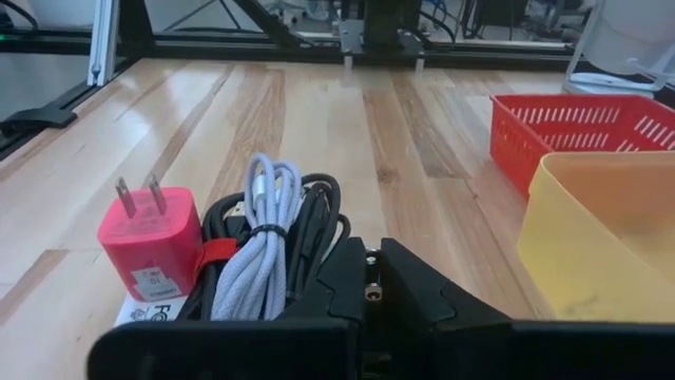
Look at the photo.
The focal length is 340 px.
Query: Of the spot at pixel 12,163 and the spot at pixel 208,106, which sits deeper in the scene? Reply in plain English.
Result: The spot at pixel 208,106 is the farther one.
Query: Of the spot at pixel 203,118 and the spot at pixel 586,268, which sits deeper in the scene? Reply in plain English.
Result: The spot at pixel 203,118 is the farther one.
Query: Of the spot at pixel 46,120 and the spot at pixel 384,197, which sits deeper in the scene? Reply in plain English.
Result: The spot at pixel 46,120 is the farther one.
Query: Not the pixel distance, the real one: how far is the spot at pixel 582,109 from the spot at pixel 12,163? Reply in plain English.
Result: 50.7cm
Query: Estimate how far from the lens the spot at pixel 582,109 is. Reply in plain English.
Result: The camera is 31.5cm from the spot at pixel 582,109.
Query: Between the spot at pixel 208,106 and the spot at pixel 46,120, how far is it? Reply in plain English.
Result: Close to 15.0cm.
